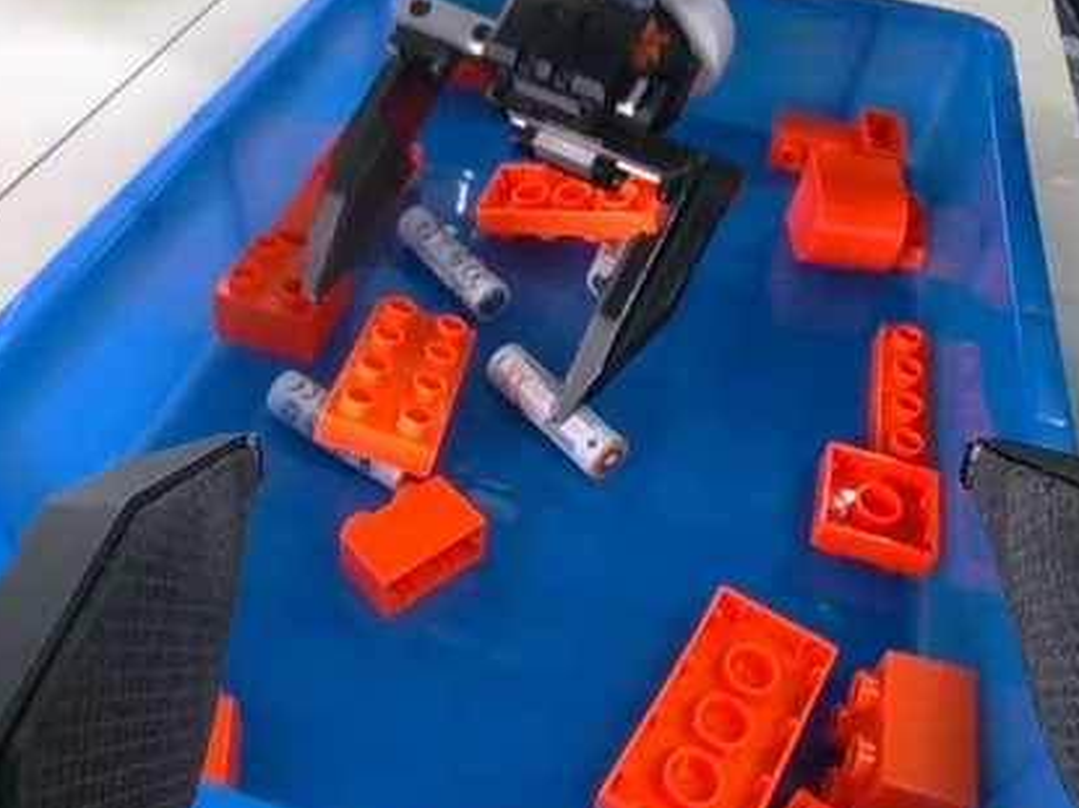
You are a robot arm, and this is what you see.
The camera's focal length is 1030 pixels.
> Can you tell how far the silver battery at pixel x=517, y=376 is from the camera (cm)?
The depth is 28.6 centimetres.
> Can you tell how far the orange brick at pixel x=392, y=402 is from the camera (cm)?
The depth is 26.5 centimetres.
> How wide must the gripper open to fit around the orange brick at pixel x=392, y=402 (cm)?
Close to 3.0 centimetres.
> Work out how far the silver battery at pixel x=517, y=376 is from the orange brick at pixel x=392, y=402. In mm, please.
Roughly 39 millimetres.
